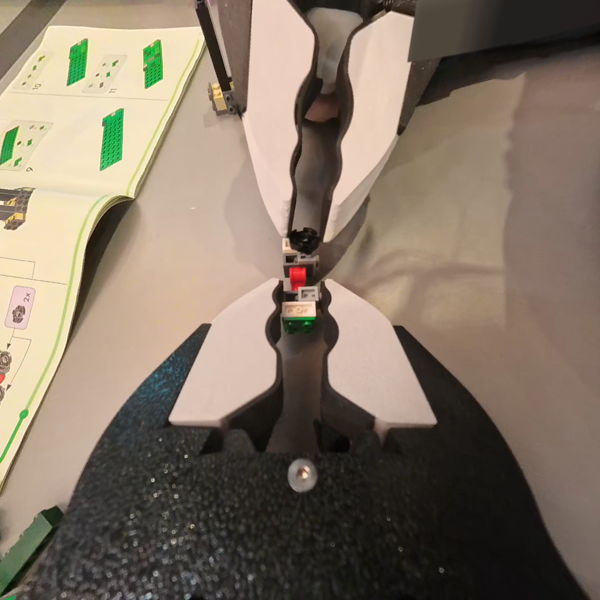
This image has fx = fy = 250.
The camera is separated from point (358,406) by 2.6 inches.
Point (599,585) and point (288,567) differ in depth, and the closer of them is point (288,567).
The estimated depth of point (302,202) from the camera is 7.0 inches.
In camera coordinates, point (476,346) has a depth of 5.4 inches.
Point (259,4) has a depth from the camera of 3.9 inches.
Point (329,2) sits 4.2 inches from the camera.
